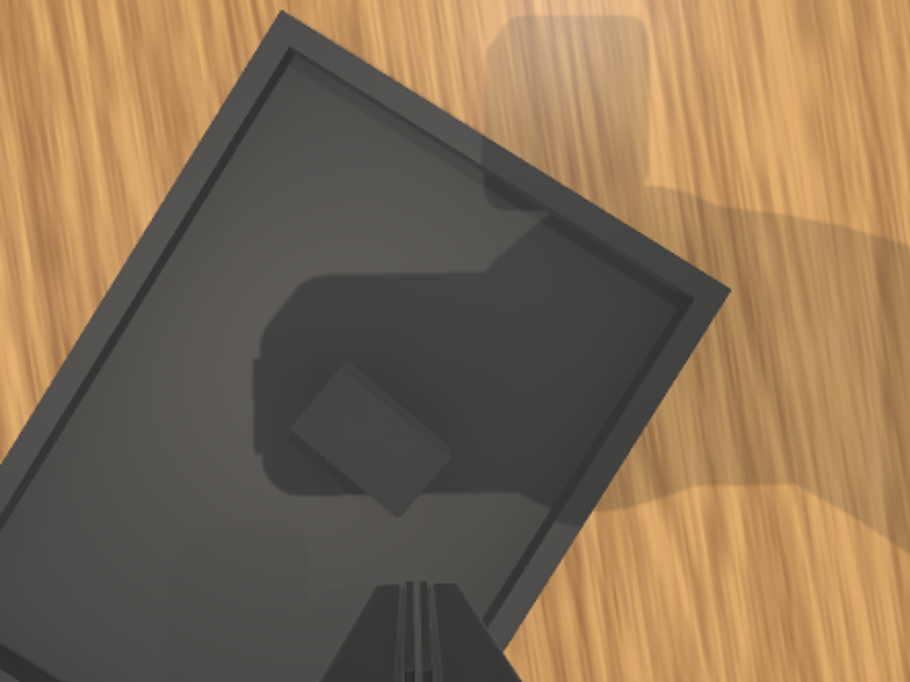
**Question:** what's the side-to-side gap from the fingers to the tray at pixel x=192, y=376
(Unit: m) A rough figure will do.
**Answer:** 0.06 meters left

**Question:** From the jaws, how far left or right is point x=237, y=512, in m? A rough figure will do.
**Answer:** 0.05 meters left

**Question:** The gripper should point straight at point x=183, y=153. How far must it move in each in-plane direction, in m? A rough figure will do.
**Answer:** 0.07 meters left, 0.09 meters up

